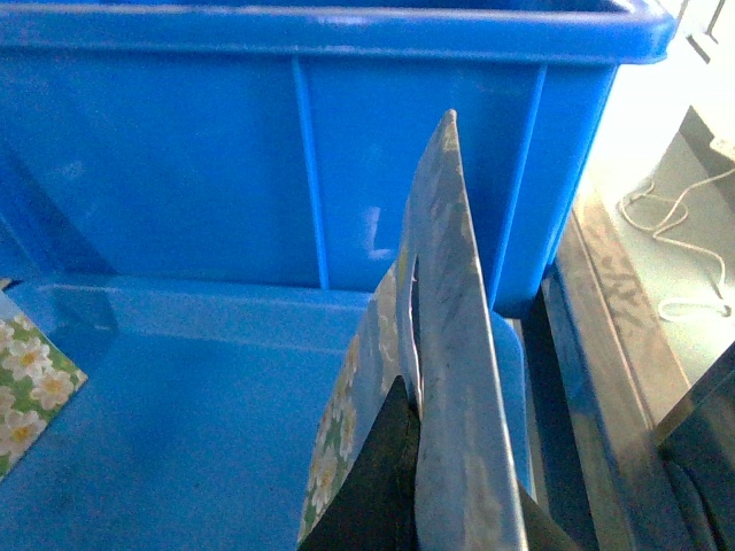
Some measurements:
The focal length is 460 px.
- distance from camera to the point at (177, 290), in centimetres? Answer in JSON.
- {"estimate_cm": 27.6}
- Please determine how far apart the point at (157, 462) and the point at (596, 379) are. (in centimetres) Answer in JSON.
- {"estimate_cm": 21.7}
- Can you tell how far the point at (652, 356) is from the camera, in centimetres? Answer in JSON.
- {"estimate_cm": 23.7}
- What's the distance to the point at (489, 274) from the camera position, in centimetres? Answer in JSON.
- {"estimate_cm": 24.8}
